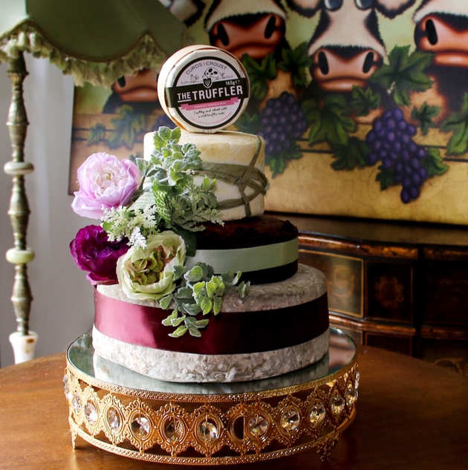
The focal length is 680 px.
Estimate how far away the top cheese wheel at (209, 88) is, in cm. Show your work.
Endpoints: (157, 88), (250, 88)
Physical size ≈ 14.9 cm
Size in the image = 250 − 157 = 93 px
Distance from the camera = focal length × physical size / size in the image = 680 × 14.9 / 93 = 108.9 cm
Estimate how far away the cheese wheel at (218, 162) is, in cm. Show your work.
Endpoints: (143, 157), (264, 157)
Physical size ≈ 19.0 cm
Size in the image = 264 − 143 = 121 px
Distance from the camera = focal length × physical size / size in the image = 680 × 19.0 / 121 = 106.8 cm
